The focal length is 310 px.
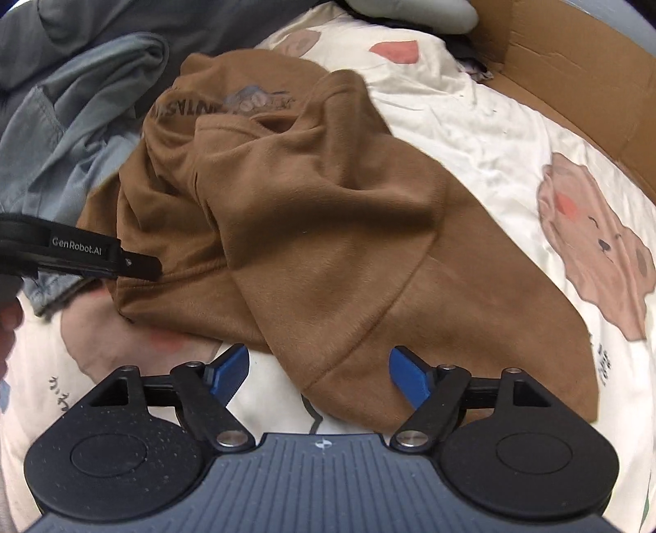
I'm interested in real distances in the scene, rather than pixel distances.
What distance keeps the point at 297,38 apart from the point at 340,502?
558mm

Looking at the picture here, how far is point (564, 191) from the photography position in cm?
24.7

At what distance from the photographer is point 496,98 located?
1.107 feet

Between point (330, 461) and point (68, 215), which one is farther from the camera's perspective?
point (68, 215)

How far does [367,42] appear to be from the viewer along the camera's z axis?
0.35 meters

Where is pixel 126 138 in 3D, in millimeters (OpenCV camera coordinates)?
(-276, -195, 322)

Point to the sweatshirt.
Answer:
(312, 230)

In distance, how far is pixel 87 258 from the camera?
0.456ft

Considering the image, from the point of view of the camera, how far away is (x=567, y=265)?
20.8cm

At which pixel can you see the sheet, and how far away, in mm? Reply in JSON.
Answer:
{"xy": [492, 135], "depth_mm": 294}

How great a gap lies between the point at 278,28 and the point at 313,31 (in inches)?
3.00

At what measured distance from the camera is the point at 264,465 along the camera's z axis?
0.159ft

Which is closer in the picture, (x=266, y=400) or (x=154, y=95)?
(x=266, y=400)

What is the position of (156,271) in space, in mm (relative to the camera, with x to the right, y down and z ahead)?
(-121, -7, 194)

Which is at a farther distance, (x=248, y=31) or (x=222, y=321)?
(x=248, y=31)

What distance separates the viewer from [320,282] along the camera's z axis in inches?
6.59

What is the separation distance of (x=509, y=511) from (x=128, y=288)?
0.24 m

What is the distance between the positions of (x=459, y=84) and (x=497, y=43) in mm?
260

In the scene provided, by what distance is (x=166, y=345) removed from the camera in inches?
7.92
